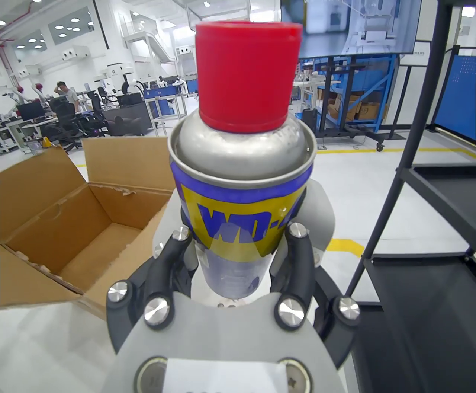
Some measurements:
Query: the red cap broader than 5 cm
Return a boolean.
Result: False
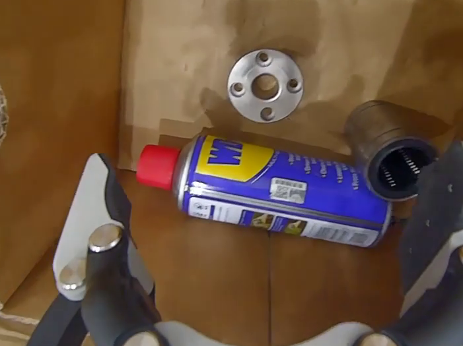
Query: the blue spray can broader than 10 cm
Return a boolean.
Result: False
